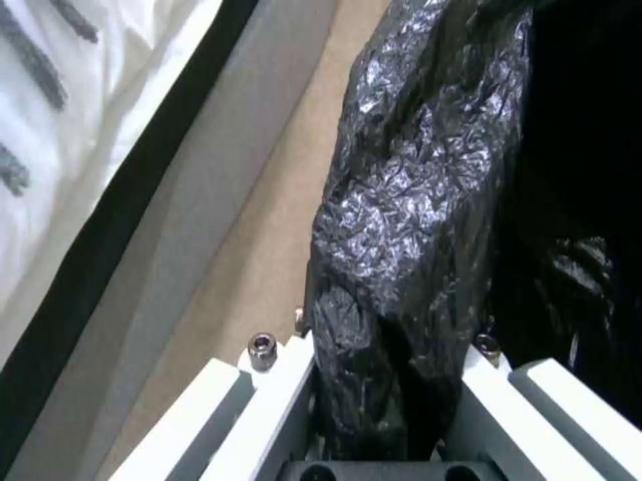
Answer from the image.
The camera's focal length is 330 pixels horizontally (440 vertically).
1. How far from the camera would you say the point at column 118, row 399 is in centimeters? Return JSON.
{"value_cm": 49.8}
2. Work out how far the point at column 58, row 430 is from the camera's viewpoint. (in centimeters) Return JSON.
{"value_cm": 42.6}
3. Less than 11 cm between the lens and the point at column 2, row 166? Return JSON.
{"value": false}
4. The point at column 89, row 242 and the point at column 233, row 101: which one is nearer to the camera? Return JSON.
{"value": "point at column 89, row 242"}
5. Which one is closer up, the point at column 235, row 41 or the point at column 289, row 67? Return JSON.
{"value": "point at column 235, row 41"}
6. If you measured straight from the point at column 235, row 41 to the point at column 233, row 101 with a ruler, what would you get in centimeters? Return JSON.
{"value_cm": 7.4}
